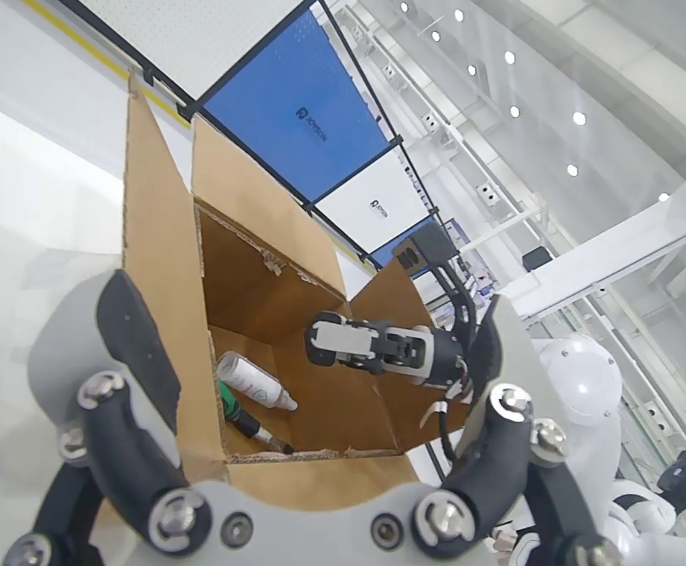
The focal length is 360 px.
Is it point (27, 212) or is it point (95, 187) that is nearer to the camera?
point (27, 212)

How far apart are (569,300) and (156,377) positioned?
22.715 ft

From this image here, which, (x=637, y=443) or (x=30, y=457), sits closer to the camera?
(x=30, y=457)

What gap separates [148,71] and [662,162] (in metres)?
6.701

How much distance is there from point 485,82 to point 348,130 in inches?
208.23

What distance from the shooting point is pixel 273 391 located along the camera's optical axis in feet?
1.535

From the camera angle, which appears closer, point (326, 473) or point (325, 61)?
point (326, 473)

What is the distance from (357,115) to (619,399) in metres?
2.912

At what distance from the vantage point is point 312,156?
9.999ft

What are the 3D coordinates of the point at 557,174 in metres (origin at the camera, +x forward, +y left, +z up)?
(6.464, -3.765, 1.906)

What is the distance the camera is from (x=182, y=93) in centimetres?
221.3

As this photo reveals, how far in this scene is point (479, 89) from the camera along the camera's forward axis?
6.925 metres

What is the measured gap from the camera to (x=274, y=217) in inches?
17.40

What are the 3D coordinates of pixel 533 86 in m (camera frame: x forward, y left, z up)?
(6.215, -3.275, 3.390)

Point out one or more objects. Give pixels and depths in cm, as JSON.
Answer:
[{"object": "bottle", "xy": [249, 377], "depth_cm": 44.0}]

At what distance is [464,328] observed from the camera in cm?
33.3

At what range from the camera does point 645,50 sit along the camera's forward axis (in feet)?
15.757

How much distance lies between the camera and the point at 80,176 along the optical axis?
0.416 m
